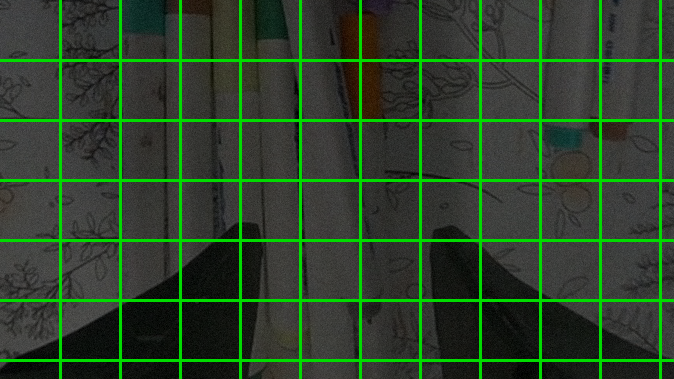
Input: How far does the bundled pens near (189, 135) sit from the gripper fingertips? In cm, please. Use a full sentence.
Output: The gap between the jaw tips and the bundled pens near (189, 135) is about 6.5 centimetres.
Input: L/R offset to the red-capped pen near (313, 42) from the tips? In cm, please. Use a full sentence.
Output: Seen from the wrist camera, the red-capped pen near (313, 42) is offset from the fingertips by 0.9 centimetres left.
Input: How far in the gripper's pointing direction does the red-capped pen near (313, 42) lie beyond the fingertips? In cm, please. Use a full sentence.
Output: For the fingertips to be even with the red-capped pen near (313, 42), the arm must advance 5.8 centimetres.
